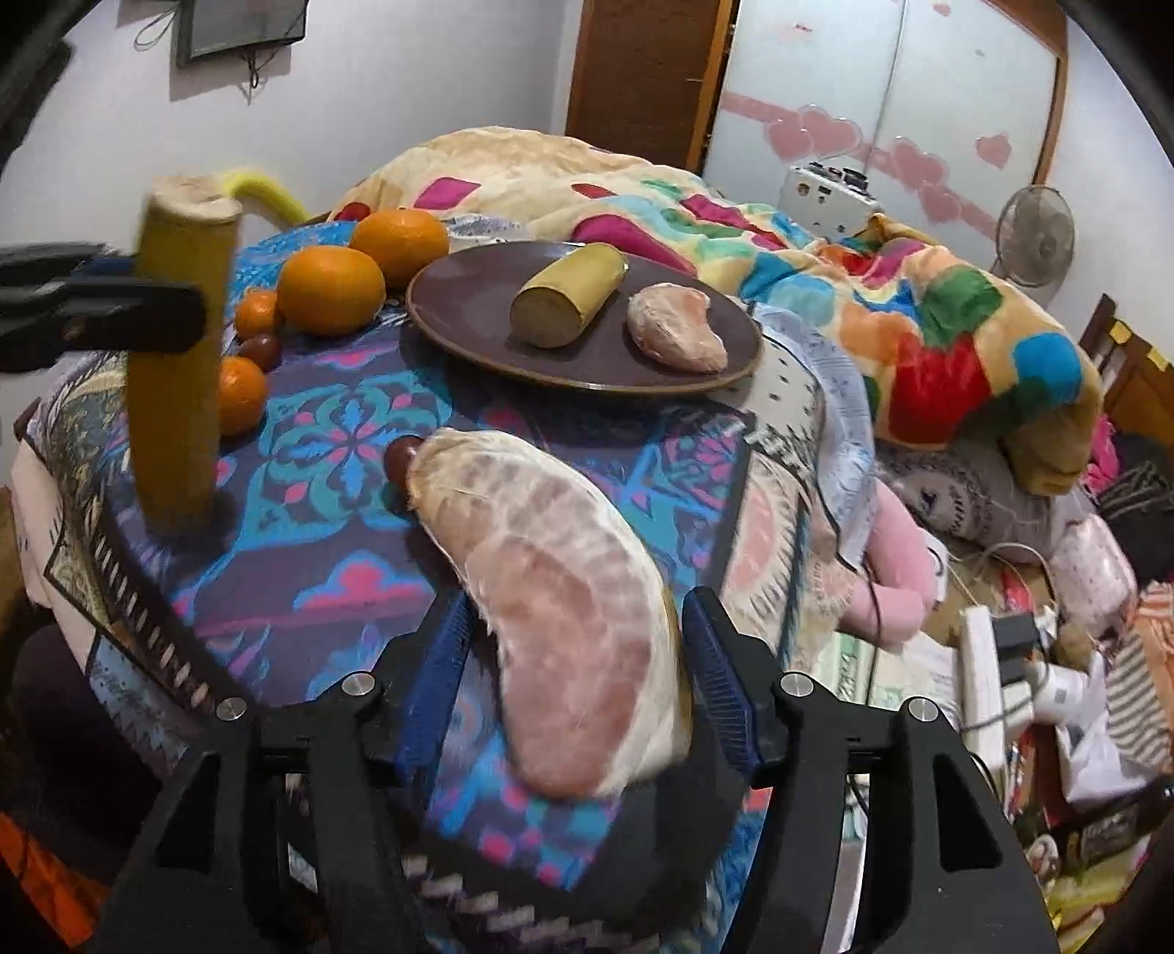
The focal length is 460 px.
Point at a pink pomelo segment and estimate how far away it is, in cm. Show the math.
Pixel: (566, 610)
Opposite edges: (486, 628), (654, 562)
Size in pixels = √((654 - 486)² + (628 - 562)²) = 180 px
True size ≈ 4.5 cm
Distance from the camera = focal length × true size / size in pixels = 460 × 4.5 / 180 = 11.5 cm
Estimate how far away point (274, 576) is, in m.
0.12
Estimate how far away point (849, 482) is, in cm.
33.3
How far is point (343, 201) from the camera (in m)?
0.64
